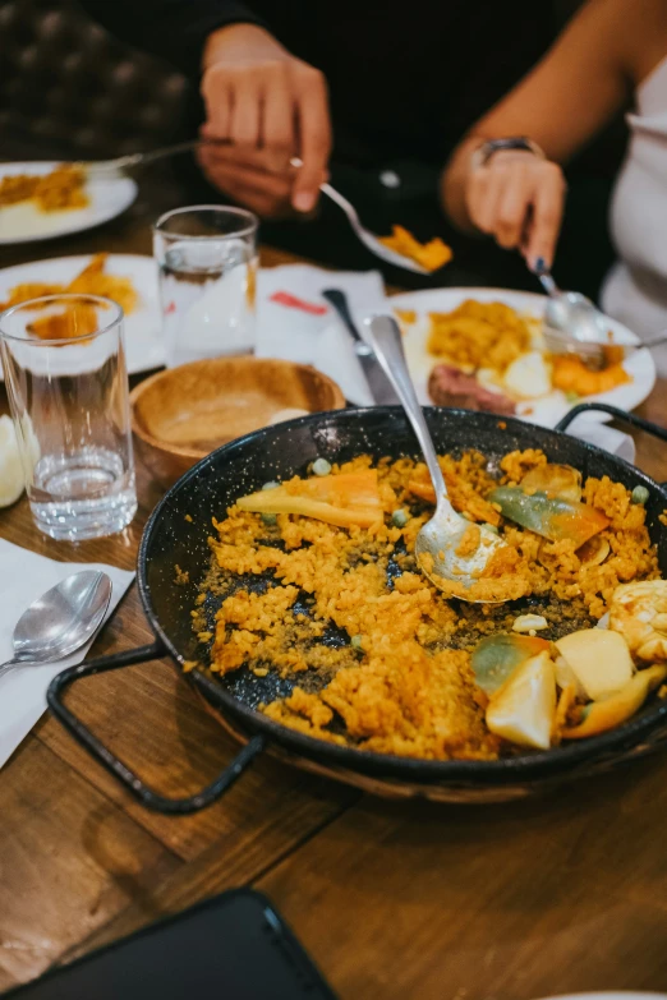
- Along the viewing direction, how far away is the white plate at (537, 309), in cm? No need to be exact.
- 106 cm
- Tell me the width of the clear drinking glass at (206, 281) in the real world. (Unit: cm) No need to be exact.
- 7 cm
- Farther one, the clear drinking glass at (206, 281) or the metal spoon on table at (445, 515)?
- The clear drinking glass
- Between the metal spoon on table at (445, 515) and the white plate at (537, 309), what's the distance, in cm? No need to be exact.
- 36 cm
